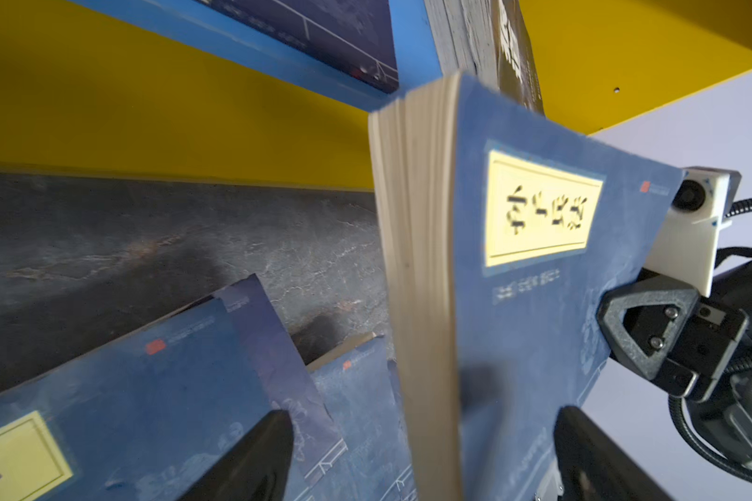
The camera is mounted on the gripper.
Does the navy book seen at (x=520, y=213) fall inside the right half of the frame? -> Yes.
Which way must the camera pan, right or left, for the navy book to leave the frame without ever passing the middle? -> Left.
